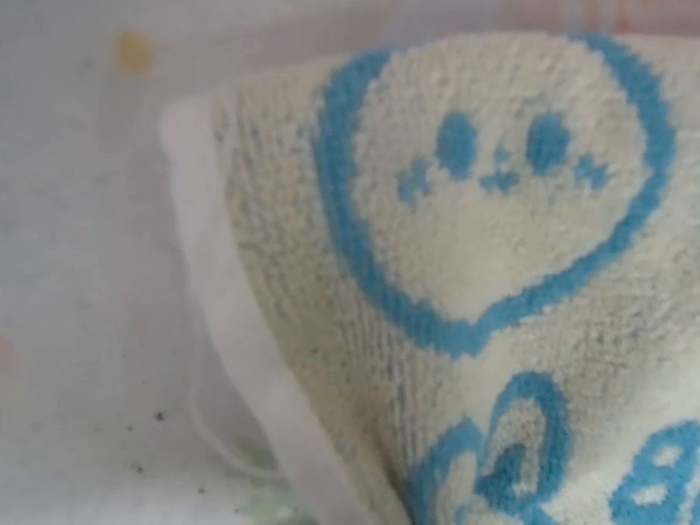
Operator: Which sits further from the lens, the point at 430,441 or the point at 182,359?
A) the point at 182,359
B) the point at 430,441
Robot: A) the point at 182,359
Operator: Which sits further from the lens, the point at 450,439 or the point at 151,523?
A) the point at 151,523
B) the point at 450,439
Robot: A) the point at 151,523
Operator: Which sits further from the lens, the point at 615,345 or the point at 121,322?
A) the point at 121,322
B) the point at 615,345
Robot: A) the point at 121,322
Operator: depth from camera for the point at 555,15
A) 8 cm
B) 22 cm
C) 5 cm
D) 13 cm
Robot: A) 8 cm
